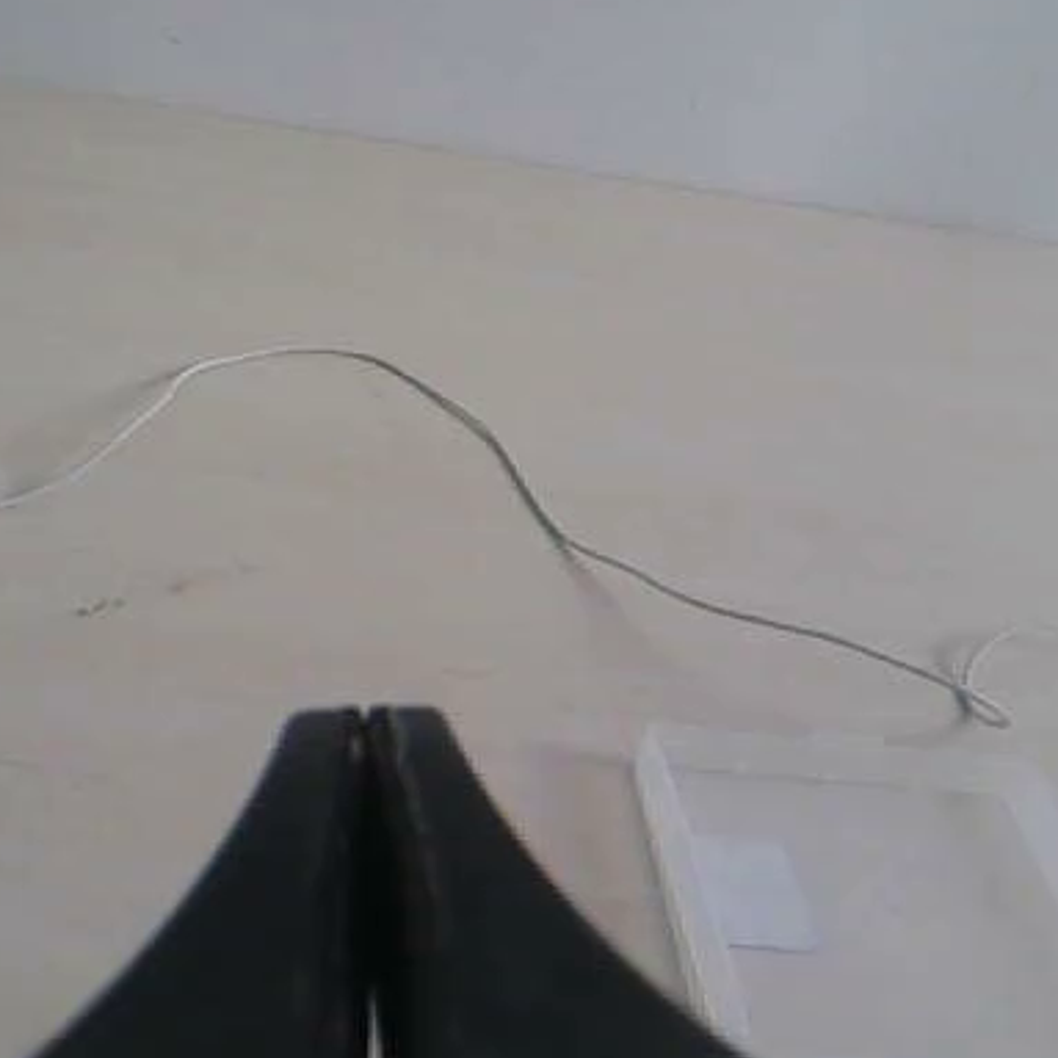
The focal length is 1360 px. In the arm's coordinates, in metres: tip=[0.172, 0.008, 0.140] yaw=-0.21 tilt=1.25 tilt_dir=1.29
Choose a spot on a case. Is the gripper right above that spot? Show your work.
Case: pixel (907, 910)
Where the gripper would land: below the image
Error right in the image ≈ 0.178 m
Error up in the image ≈ 0.121 m
Image right, in the arm's axes = (cos(yaw), sin(yaw)) = (cos(-0.21), sin(-0.21)) = (0.978, -0.208)
Image up, in the arm's axes = (-sin(yaw), cos(yaw)) = (0.208, 0.978)
Move = error right × image right + error up × image up = 0.178 × (0.978, -0.208) + 0.121 × (0.208, 0.978) = (0.199, 0.081) m
Target = tip + move = (0.172, 0.008) + (0.199, 0.081) = (0.371, 0.089) m
Length of the move = √(0.199² + 0.081²) = 0.215 m
Lined up (within 0.02 m)? 0.215 ≥ 0.02, so no
